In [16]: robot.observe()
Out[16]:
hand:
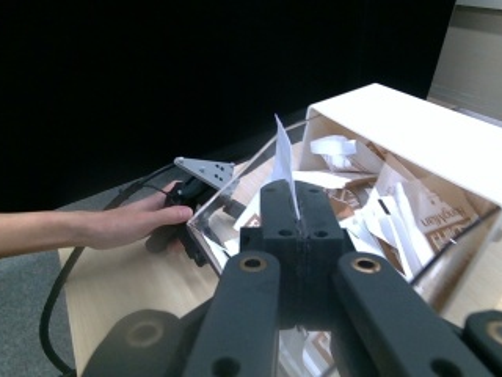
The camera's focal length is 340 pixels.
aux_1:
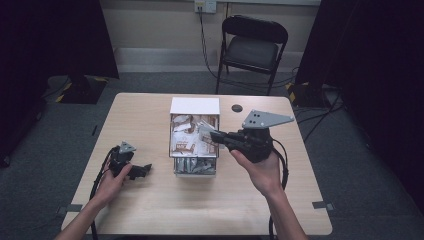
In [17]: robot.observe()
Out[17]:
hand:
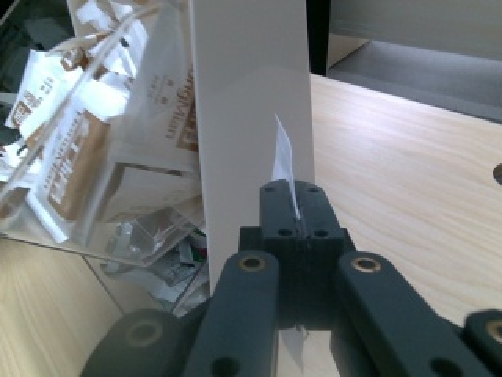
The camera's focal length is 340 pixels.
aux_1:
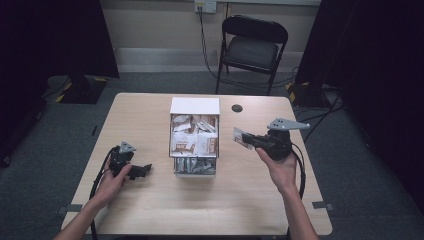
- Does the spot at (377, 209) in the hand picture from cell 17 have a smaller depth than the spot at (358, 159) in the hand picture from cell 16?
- No.
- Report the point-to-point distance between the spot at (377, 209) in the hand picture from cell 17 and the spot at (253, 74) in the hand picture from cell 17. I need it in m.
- 0.239 metres.
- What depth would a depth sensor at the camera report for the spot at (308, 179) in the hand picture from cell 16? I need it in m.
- 0.225 metres.
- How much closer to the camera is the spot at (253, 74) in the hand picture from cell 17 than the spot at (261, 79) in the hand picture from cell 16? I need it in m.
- 0.663 metres.
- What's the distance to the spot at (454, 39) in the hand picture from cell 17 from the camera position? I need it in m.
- 1.387 metres.
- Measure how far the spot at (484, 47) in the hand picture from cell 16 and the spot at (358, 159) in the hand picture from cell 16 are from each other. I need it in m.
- 1.603 metres.
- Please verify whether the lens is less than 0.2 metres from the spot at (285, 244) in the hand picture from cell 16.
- Yes.
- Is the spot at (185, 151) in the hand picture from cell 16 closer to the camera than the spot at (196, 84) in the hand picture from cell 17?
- No.
